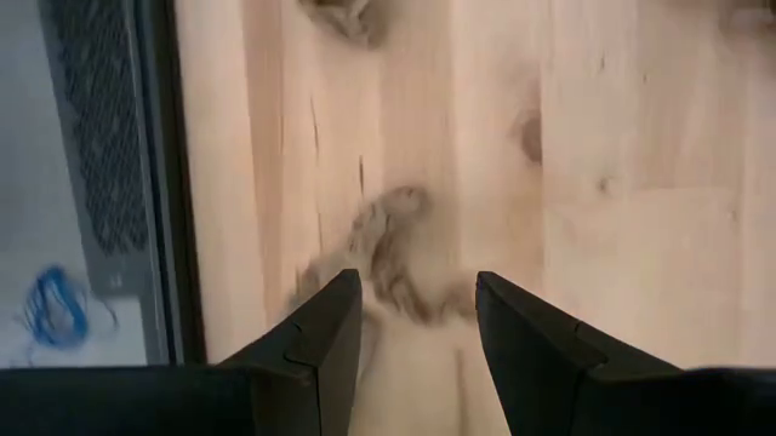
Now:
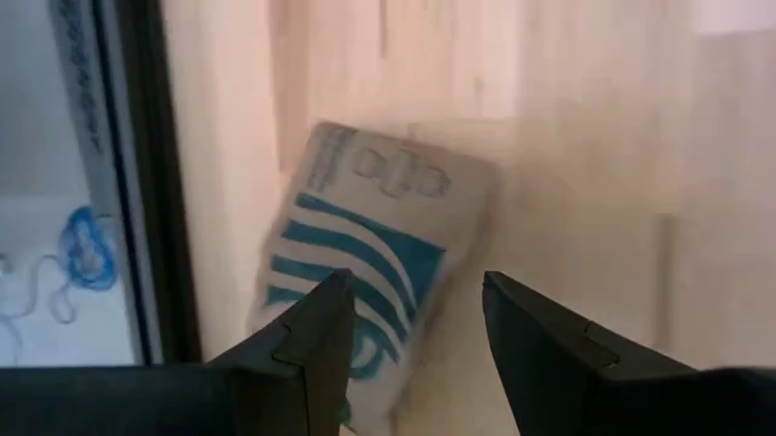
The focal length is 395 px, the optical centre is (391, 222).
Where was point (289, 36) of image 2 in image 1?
[269, 249]
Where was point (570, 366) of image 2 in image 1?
on the gripper
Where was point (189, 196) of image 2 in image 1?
[207, 330]
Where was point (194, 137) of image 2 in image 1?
[211, 295]
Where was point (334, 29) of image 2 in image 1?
[293, 249]
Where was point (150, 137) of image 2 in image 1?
[185, 296]
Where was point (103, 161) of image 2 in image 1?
[156, 313]
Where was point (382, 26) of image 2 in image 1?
[319, 251]
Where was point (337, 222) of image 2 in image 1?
hidden
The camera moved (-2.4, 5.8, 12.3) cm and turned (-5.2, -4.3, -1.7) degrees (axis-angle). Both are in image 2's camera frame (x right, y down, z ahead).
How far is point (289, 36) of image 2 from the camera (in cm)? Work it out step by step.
Match in image 1: (269, 249)
Lens distortion: small
Without the rotation = (269, 249) rotated by (5.2, 4.3, 1.7) degrees = (301, 210)
Disparity in y = 210 - 36 = 174 px
Pixels from centre = 210 - 222 = -12 px
Depth = (focal length * move down - pixels from centre * move ahead) / disparity = (395 * 5.8 - (-12) * 12.3) / 174 = (2291 - (-147.6)) / 174 = 2438.6 / 174 = 14.0 cm
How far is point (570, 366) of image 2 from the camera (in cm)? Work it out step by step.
Match in image 1: it moves with the camera, so can't triangulate
Estimated depth ~ 6.5 cm
